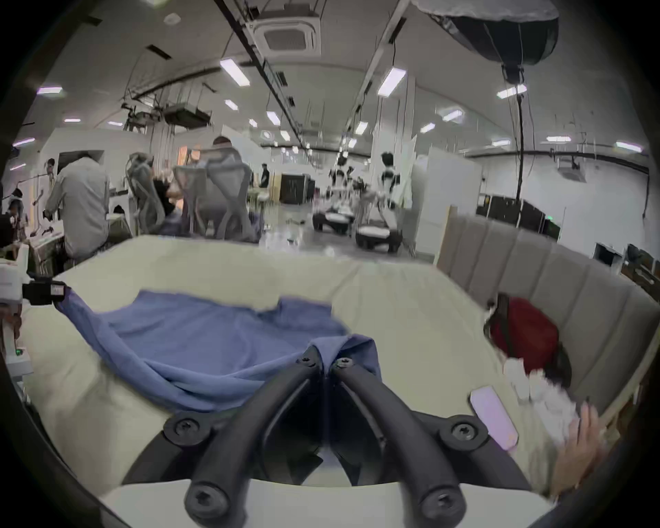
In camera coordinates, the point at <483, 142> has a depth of 5168 mm.
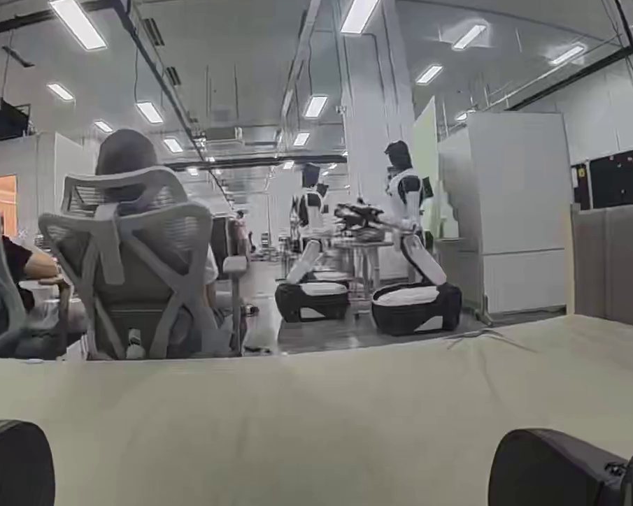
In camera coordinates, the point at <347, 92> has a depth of 6121 mm.
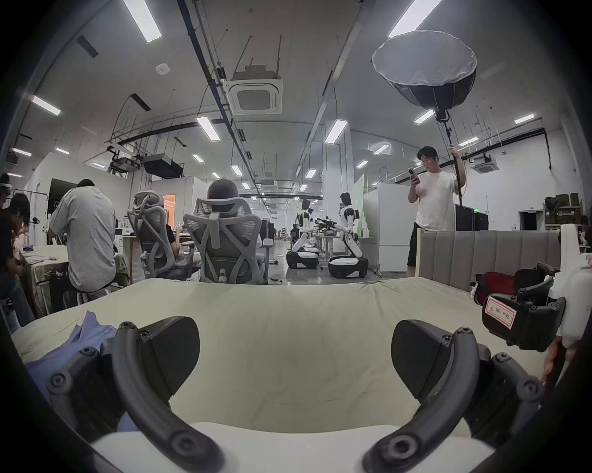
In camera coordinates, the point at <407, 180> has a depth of 7265 mm.
